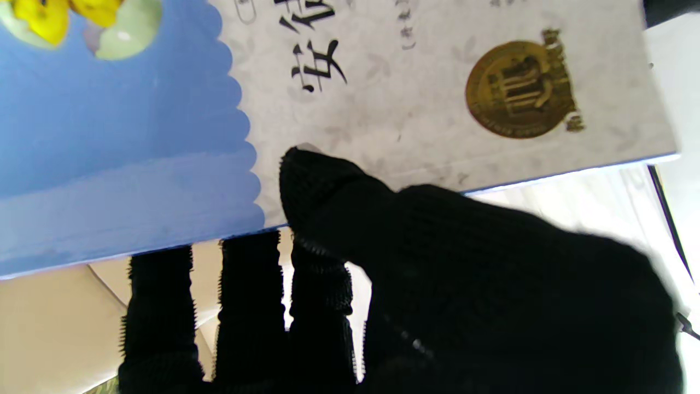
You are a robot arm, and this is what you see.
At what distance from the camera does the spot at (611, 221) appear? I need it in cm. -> 81.8 cm.
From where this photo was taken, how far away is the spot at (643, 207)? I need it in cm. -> 87.1 cm.
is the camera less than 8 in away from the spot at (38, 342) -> No.
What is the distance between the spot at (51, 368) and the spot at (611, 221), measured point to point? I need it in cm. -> 121.1 cm.
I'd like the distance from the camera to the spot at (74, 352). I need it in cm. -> 36.7 cm.
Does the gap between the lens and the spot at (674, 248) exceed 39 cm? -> Yes.
